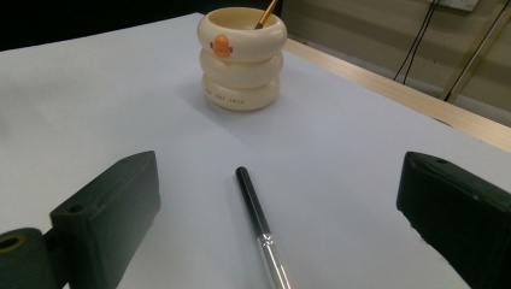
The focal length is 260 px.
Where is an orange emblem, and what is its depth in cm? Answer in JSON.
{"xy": [222, 51], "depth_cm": 26.7}
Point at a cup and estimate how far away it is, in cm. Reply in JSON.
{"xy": [241, 58], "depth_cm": 27.2}
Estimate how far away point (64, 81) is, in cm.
36.1
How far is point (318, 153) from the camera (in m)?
0.28
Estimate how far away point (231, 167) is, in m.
0.26
